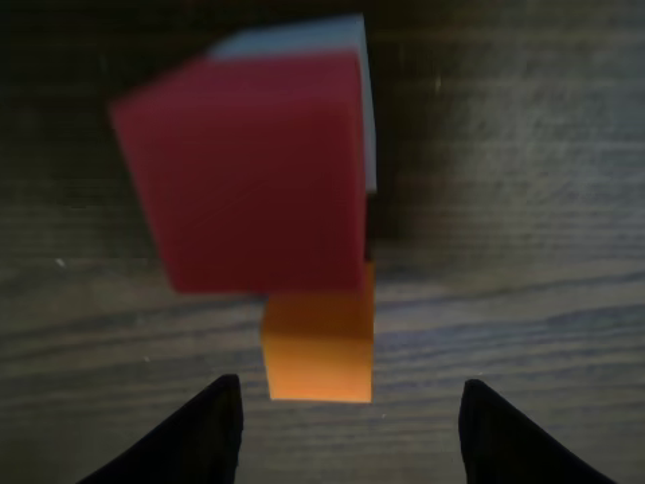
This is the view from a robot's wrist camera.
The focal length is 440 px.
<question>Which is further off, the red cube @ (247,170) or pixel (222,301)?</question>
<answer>pixel (222,301)</answer>
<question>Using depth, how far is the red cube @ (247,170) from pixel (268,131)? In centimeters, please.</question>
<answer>about 0.5 cm</answer>
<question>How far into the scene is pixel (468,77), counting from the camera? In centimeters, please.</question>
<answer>about 9.0 cm</answer>
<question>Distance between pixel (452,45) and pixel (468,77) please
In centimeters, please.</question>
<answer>about 0.7 cm</answer>
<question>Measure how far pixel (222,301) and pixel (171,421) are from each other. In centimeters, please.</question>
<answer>about 5.6 cm</answer>
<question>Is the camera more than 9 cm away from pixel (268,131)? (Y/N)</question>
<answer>N</answer>
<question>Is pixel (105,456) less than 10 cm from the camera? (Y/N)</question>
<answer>N</answer>
